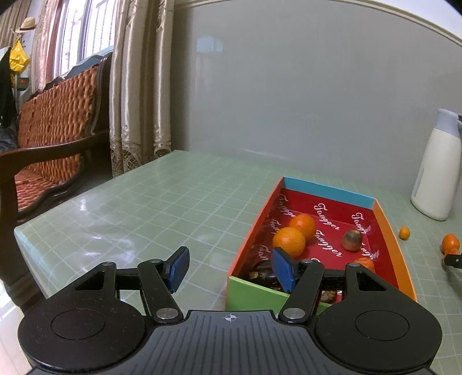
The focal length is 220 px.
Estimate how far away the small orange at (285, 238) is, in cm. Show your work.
Physical size ≈ 3.7 cm
Edge pixels: (275, 233), (304, 247)
Size in pixels = √((304 − 275)² + (247 − 233)²) = 32 px
Depth = focal length × physical size ÷ size in pixels = 220 × 3.7 ÷ 32 = 25.4 cm
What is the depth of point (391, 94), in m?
0.40
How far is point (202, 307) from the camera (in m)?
0.18
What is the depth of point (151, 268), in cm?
9.2
